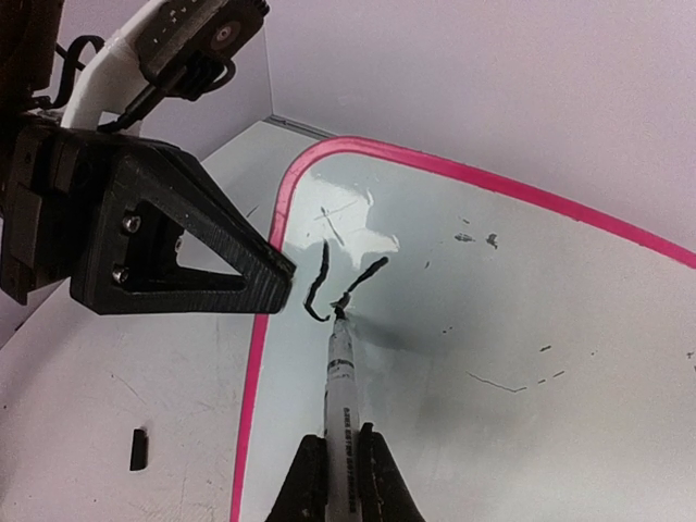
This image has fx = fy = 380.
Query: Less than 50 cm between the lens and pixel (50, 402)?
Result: yes
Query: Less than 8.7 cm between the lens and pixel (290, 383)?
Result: no
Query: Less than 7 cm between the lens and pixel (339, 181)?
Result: no
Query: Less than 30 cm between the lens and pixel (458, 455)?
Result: yes
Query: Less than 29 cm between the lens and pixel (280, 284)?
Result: yes
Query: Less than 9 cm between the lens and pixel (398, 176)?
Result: no
